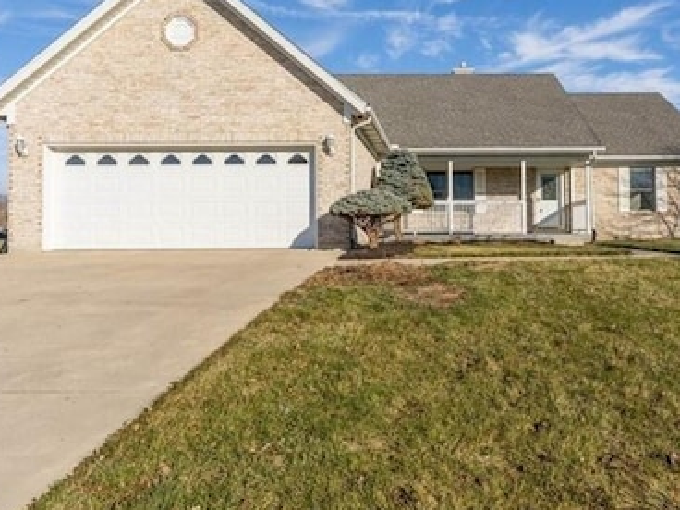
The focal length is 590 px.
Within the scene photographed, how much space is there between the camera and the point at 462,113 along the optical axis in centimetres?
1833

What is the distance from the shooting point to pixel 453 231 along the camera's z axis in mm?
16748

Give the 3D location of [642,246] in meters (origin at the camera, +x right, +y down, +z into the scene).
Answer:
(7.20, -0.19, 13.20)

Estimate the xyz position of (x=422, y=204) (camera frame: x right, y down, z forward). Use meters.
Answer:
(2.15, -1.33, 14.89)

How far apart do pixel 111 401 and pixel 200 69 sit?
34.6 ft

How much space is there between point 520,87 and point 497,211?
575 centimetres

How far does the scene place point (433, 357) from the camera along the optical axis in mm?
5120

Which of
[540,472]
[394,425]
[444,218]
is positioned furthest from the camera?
[444,218]

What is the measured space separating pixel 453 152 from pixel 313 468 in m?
14.2

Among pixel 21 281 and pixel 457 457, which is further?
pixel 21 281

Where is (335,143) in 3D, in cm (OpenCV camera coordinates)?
(-6, -253, 1316)

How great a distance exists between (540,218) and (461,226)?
317cm

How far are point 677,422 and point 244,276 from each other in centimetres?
680

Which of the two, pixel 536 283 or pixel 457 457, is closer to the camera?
pixel 457 457

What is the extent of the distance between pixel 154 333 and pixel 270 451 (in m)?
3.03

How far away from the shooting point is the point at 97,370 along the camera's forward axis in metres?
5.30

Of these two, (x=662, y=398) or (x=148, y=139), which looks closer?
(x=662, y=398)

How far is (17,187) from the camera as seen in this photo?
1400cm

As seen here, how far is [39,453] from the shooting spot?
3.83 m

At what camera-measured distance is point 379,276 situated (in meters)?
8.50

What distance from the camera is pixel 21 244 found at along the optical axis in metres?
14.0

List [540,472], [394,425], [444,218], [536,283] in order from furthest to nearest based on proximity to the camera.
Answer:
[444,218], [536,283], [394,425], [540,472]

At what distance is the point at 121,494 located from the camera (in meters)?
3.30
